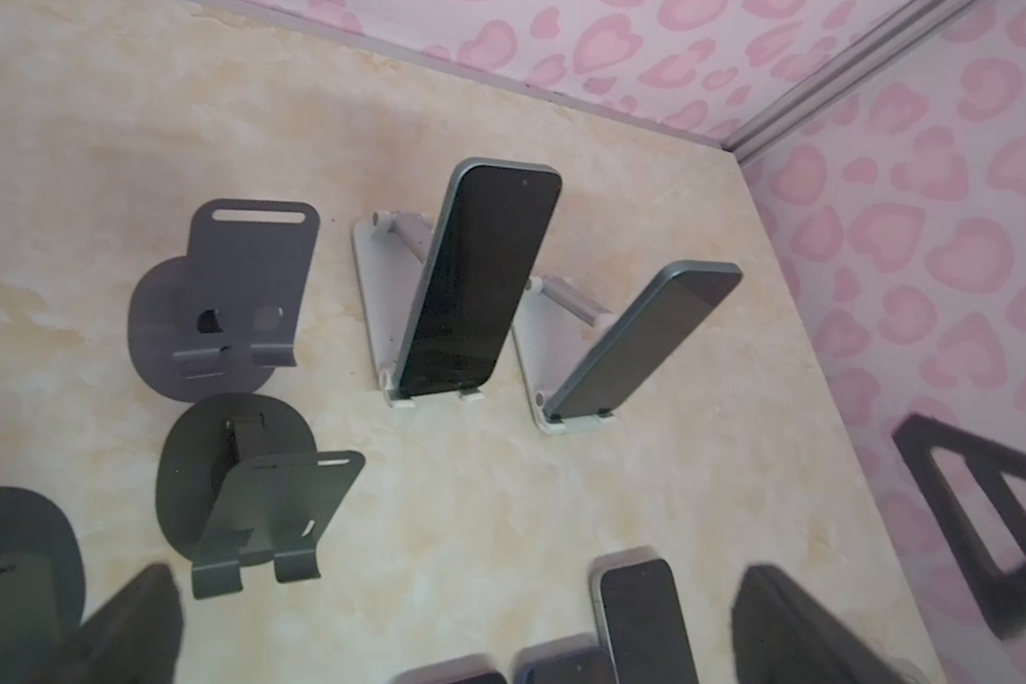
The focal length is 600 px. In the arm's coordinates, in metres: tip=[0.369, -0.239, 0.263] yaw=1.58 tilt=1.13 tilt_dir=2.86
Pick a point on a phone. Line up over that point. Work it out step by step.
Phone: at (499, 200)
Spot straight below the gripper: (174, 646)
Error right in the picture ≈ 0.096 m
Error up in the picture ≈ 0.187 m
Picture right, in the arm's axes = (cos(yaw), sin(yaw)) = (cos(1.58), sin(1.58)) = (-0.009, 1.000)
Picture up, in the arm's axes = (-sin(yaw), cos(yaw)) = (-1.000, -0.009)
Move = error right × picture right + error up × picture up = 0.096 × (-0.009, 1.000) + 0.187 × (-1.000, -0.009) = (-0.188, 0.094) m
Goal = tip + move = (0.369, -0.239) + (-0.188, 0.094) = (0.181, -0.145) m
Length of the move = √((-0.188)² + 0.094²) = 0.210 m
Lined up to begin with (within 0.02 m)? 0.210 ≥ 0.02, so no
